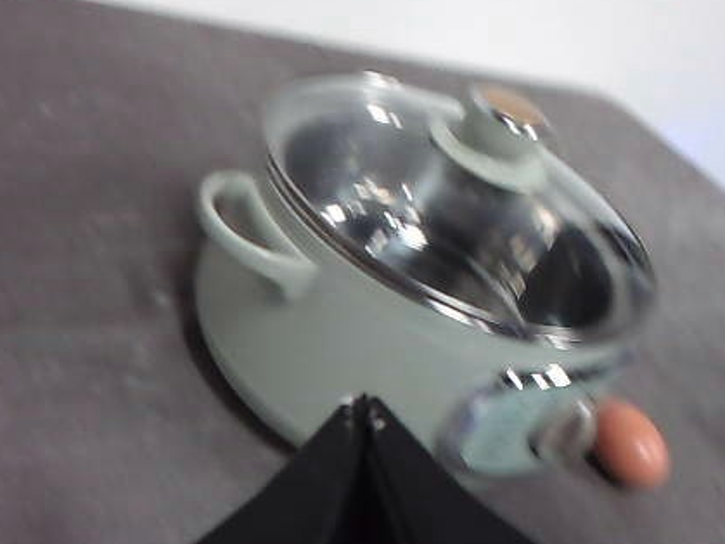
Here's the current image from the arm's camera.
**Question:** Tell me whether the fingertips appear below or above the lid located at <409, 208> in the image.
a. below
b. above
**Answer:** a. below

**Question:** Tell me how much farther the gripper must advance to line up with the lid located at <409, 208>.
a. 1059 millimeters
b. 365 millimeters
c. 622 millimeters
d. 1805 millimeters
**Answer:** b. 365 millimeters

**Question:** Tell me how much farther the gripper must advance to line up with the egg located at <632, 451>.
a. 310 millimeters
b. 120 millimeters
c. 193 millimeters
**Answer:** a. 310 millimeters

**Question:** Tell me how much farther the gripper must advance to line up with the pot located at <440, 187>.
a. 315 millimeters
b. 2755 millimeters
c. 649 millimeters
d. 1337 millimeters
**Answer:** a. 315 millimeters

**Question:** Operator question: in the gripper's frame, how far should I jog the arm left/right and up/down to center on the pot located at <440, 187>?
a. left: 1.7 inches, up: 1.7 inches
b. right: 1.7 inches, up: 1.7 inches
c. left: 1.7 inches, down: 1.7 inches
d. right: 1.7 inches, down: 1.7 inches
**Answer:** d. right: 1.7 inches, down: 1.7 inches

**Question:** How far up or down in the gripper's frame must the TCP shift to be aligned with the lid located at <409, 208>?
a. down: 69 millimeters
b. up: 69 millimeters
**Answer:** a. down: 69 millimeters

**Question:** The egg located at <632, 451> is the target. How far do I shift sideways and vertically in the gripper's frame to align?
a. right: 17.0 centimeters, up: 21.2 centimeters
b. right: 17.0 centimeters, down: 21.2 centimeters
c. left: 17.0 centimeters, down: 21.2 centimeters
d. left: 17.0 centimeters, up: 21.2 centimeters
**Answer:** b. right: 17.0 centimeters, down: 21.2 centimeters

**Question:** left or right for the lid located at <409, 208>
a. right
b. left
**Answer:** a. right

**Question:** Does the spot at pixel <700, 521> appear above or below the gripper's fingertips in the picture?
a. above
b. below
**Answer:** b. below

